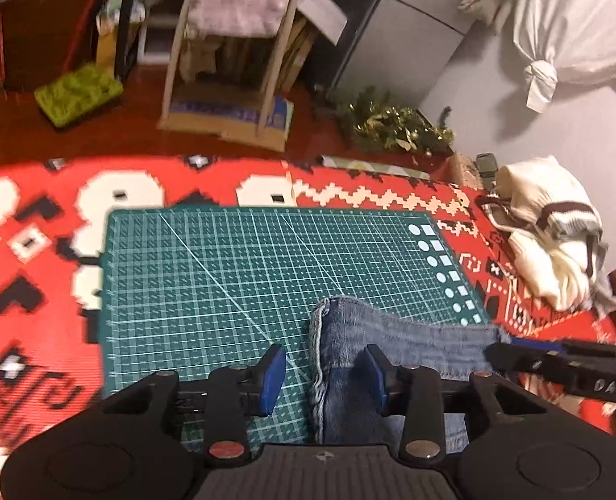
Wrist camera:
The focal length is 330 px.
3D dist the folded blue denim jeans at (393,344) to pixel (379,155): 1.289 m
the folded blue denim jeans at (393,344) depth value: 0.182 m
true distance pixel (525,49) to the green gridded cutting mat at (219,286): 1.485 m
dist pixel (70,137) to pixel (287,172): 1.051 m
Distance (pixel (566,155), pixel (395,392)): 1.370 m
depth at the green gridded cutting mat at (219,286): 0.204 m
z offset pixel (317,13) from pixel (70,137): 0.227 m
pixel (287,172) or pixel (395,392) farther away: Pixel (287,172)
